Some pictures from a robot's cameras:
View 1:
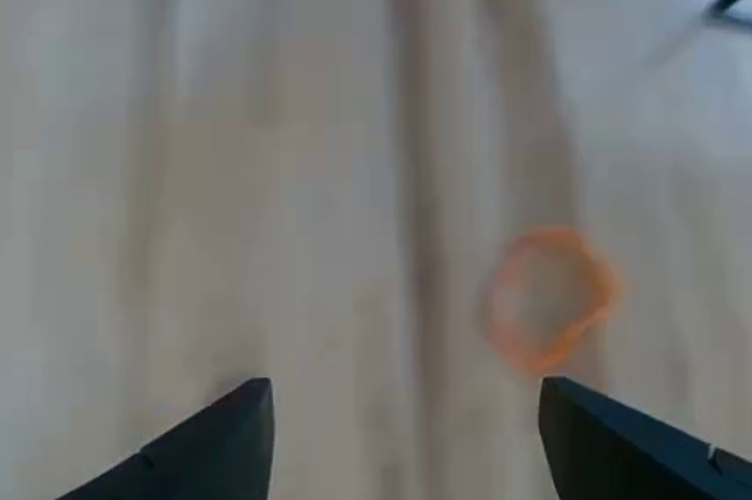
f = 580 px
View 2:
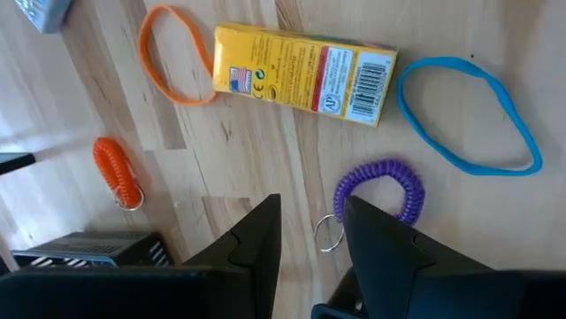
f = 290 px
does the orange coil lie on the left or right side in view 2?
left
